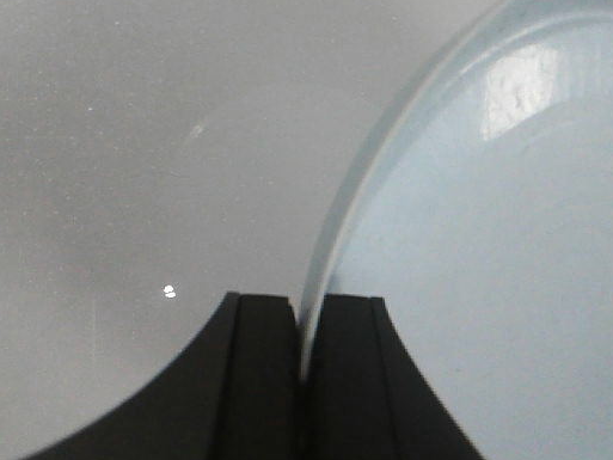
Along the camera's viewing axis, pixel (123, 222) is 22.2 centimeters out.
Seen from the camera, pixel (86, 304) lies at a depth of 22.1 centimeters.
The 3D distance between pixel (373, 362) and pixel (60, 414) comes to 17.2 centimeters.
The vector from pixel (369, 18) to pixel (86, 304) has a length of 16.2 centimeters.
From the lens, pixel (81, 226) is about 21.7 centimeters away.
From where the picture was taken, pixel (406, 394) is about 8.6 centimeters away.
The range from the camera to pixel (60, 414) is 22.2 centimeters.
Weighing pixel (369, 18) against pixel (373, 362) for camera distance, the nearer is pixel (373, 362).
